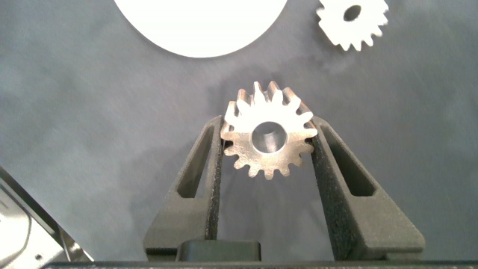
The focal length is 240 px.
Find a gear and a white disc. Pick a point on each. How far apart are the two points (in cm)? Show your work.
Gear: at (271, 135), depth: about 11.6 cm
White disc: at (198, 28), depth: about 18.0 cm
Gap across the image: about 9.2 cm
Depth gap = 18.0 - 11.6 = 6.4 cm
Distance = sqrt(gap across the image^2 + depth gap^2) = sqrt(9.2^2 + 6.4^2) = 11.2 cm
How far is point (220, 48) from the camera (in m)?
0.18
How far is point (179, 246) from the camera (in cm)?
6.2
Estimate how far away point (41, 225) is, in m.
0.31
